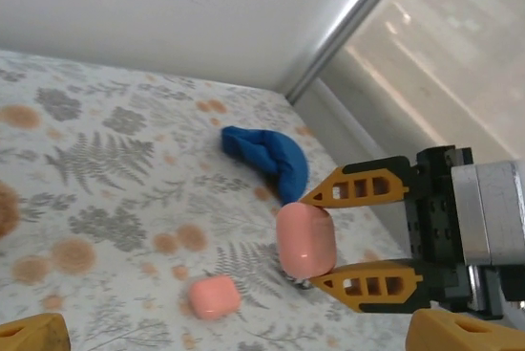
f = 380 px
sensor-to-case distance: 21.5 cm.
L/R offset from the fingertips to the case: Right: 4.0 cm.
